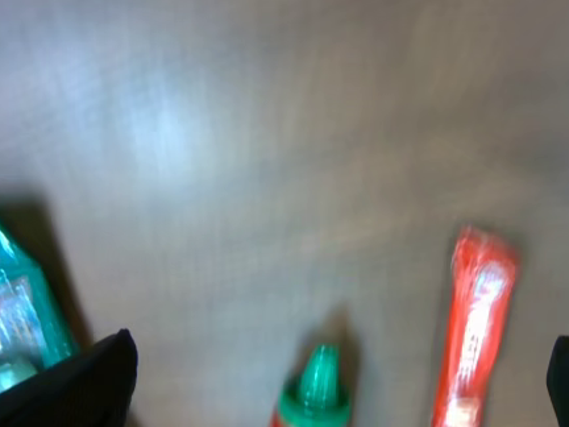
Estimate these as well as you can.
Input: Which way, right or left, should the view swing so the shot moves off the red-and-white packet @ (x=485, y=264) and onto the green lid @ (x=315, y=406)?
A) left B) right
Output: A
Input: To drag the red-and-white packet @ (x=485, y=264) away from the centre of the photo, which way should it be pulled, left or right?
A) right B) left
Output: A
